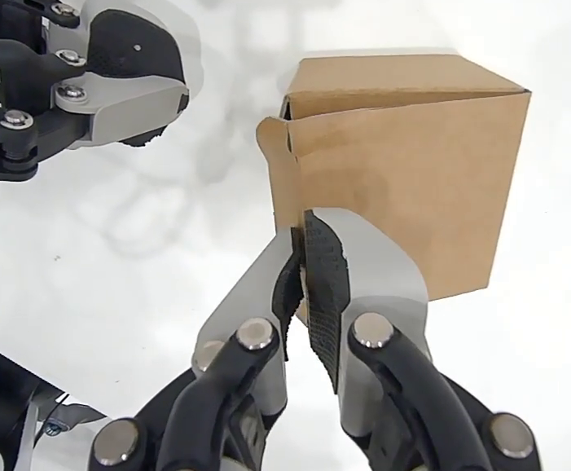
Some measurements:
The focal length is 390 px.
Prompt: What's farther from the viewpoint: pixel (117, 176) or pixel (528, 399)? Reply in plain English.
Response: Pixel (528, 399).

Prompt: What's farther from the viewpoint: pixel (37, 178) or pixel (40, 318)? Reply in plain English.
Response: Pixel (40, 318).

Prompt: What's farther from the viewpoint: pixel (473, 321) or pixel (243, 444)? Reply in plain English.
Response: Pixel (473, 321).

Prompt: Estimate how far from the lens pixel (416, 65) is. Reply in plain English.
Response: 0.157 m, roughly.

